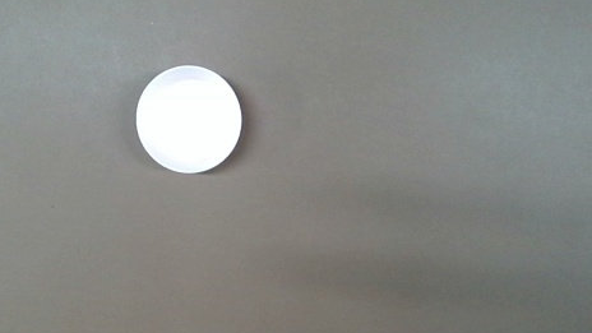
Input: I'm about to grab the white bowl. How wide is it in mm?
Output: 123
